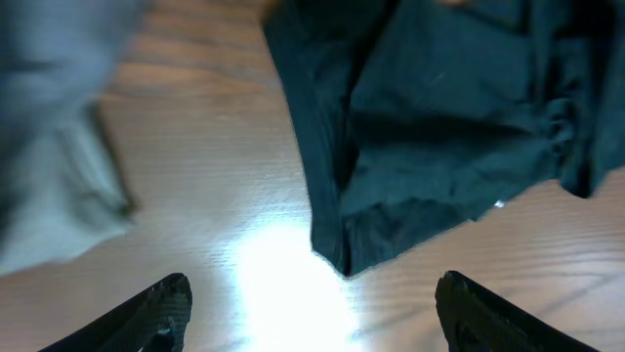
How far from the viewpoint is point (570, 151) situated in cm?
22.1

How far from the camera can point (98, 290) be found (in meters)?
0.22

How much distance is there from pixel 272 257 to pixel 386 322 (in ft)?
0.38

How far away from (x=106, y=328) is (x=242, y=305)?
19.0cm

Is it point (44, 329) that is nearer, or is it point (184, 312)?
point (184, 312)

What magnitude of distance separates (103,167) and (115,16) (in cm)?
8.4

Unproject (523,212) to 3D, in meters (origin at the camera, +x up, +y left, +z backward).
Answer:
(-0.030, -0.173, -0.261)

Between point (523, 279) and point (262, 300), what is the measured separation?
22.9cm

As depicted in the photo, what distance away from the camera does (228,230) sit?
22.1cm

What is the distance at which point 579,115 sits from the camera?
0.682 ft

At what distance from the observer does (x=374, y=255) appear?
218mm

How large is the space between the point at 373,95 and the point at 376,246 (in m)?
0.10

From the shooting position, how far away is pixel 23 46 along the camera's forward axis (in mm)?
141

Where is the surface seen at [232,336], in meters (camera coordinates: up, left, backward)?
(-0.124, 0.064, -0.243)

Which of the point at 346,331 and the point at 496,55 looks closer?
the point at 496,55

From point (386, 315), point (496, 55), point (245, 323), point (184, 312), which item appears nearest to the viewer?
point (184, 312)

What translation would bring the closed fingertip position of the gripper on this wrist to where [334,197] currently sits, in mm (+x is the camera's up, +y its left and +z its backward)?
(20, -14, -117)

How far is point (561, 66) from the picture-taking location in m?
0.21

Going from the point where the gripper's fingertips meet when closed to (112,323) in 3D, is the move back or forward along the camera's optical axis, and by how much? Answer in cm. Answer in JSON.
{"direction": "back", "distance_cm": 3.2}

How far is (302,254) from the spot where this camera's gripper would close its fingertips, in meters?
0.14

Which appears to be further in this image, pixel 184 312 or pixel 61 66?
pixel 61 66

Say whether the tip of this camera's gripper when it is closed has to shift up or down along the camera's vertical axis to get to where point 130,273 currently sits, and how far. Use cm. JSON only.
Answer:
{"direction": "down", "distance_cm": 3.3}

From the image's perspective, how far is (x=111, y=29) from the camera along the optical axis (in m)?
0.16

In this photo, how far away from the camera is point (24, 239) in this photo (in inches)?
6.61

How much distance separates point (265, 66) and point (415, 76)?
0.10 metres

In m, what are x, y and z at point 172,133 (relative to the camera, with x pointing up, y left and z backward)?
(0.027, 0.090, -0.198)

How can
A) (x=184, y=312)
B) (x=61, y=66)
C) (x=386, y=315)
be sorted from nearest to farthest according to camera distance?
(x=184, y=312), (x=61, y=66), (x=386, y=315)
